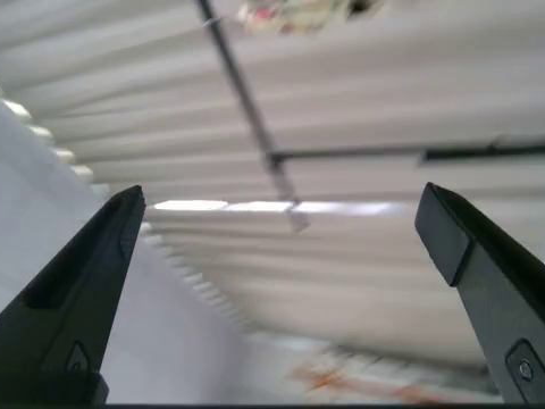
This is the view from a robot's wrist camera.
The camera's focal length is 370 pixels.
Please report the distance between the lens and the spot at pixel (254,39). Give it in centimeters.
roughly 72.0 cm
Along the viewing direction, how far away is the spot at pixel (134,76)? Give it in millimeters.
roughly 878 mm
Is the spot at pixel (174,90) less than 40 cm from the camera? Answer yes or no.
no
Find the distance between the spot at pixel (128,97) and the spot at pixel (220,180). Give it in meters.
roughly 0.356 m
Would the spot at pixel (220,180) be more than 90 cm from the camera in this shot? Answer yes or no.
yes
